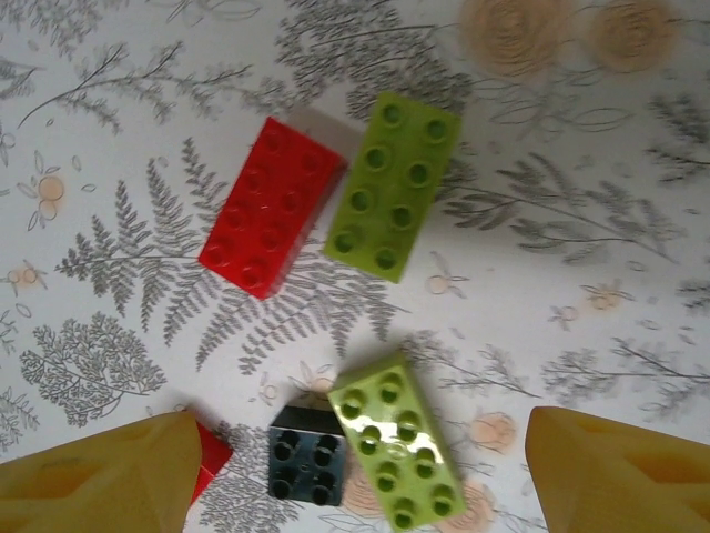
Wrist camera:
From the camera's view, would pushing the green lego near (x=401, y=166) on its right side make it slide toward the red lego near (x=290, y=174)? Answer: yes
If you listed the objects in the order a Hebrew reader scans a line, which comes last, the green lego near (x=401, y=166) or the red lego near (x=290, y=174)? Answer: the red lego
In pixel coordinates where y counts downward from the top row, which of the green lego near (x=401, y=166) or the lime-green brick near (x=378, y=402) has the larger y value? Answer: the lime-green brick
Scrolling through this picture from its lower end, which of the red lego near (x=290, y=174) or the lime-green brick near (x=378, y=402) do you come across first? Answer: the lime-green brick
